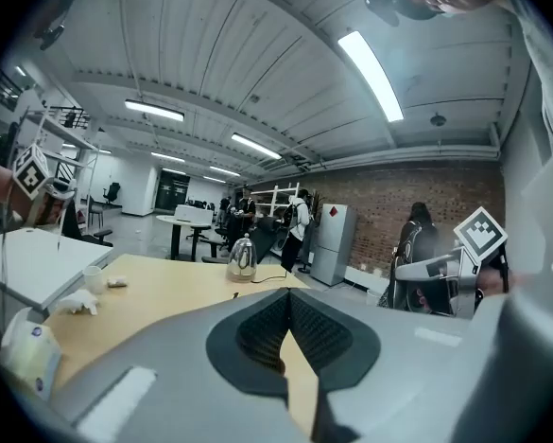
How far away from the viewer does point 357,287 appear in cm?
241.7

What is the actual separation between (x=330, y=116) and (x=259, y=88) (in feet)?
3.93

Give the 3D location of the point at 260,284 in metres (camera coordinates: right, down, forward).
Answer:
(-0.084, 0.320, 0.692)

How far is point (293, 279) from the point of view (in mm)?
815

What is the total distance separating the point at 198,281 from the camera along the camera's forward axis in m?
0.59

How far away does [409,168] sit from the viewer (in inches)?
72.34

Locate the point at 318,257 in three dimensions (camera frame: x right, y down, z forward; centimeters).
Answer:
(78.9, 70.0, 260.7)

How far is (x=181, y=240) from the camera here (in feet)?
11.09

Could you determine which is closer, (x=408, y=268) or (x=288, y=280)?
(x=408, y=268)

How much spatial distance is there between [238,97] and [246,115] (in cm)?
46.5

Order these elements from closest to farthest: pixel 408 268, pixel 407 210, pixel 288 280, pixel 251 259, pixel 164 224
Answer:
pixel 408 268 → pixel 251 259 → pixel 288 280 → pixel 407 210 → pixel 164 224

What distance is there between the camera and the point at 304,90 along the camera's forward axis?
1.51 m

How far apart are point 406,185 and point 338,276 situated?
210.1 cm

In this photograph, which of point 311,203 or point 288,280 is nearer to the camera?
point 288,280

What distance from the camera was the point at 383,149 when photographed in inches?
90.15

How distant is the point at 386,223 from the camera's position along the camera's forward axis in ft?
7.07

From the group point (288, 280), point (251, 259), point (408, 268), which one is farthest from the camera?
point (288, 280)

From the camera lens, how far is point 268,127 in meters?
2.56

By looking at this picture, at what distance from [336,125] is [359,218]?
1814 mm

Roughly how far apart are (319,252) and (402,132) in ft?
8.55

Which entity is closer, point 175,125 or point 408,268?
point 408,268

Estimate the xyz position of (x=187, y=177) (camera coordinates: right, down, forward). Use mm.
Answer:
(-3358, -1633, 4810)

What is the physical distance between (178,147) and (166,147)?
1.466 ft
